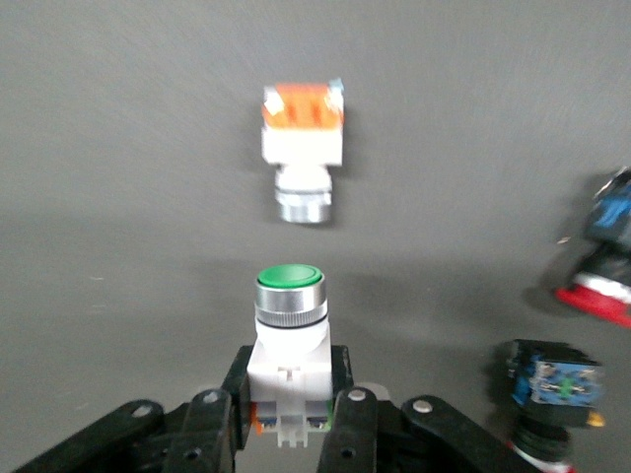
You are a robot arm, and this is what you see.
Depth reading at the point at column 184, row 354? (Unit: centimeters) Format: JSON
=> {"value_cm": 23.3}
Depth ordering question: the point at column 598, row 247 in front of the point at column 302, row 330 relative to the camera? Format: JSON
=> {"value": false}
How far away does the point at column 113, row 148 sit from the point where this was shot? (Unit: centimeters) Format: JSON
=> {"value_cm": 21.0}
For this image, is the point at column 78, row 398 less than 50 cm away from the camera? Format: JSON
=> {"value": true}
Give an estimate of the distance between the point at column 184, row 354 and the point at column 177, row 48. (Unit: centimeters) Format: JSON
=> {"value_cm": 17.4}
